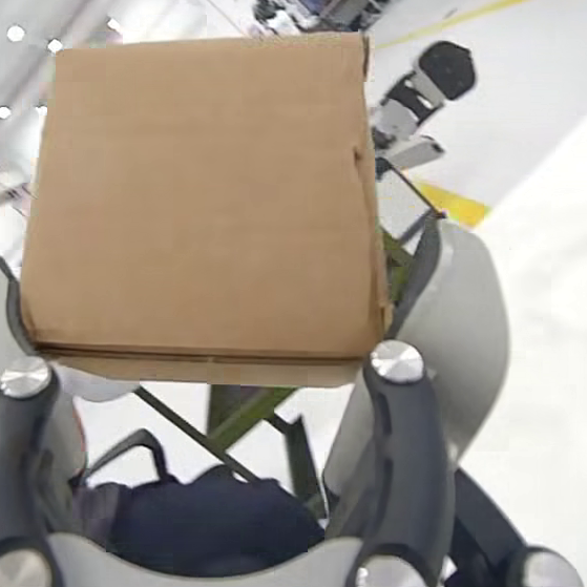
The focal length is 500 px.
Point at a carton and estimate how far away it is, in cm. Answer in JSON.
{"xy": [205, 205], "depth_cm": 11.1}
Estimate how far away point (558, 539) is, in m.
0.333
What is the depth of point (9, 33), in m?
6.370
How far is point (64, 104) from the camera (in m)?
0.122
